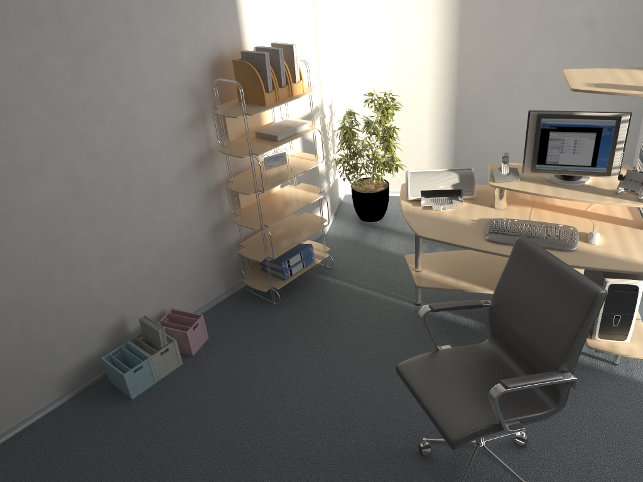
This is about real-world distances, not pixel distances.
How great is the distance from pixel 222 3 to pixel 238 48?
29cm

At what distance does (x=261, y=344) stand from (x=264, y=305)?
42 cm

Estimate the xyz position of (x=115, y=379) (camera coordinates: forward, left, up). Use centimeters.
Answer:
(329, 122, -82)

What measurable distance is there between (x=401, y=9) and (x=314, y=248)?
2.05m

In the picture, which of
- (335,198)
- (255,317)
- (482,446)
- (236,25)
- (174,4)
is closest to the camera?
(482,446)

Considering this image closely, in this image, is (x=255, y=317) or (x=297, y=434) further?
(x=255, y=317)

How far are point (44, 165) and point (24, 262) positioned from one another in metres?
0.52

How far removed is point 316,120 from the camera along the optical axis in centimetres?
439

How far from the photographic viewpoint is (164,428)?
304 centimetres

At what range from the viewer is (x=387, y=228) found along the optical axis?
4.78 metres

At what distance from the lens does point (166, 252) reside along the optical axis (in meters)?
3.58

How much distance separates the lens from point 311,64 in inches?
165

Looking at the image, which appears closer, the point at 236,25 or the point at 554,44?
the point at 236,25

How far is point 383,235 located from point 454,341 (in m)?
1.42

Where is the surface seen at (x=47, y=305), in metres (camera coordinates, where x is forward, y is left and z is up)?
(3.06, 1.51, -0.36)

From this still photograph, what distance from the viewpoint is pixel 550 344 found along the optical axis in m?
2.26

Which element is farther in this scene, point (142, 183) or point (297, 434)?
point (142, 183)

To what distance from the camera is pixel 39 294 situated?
3012 millimetres

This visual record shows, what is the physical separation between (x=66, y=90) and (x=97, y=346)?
1.51 m

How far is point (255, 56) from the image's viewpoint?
3342mm

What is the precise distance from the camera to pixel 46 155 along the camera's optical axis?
112 inches

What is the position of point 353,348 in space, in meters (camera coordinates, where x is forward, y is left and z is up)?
(3.48, -0.20, -0.67)

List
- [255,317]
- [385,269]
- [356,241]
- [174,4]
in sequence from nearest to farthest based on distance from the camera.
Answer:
[174,4] → [255,317] → [385,269] → [356,241]
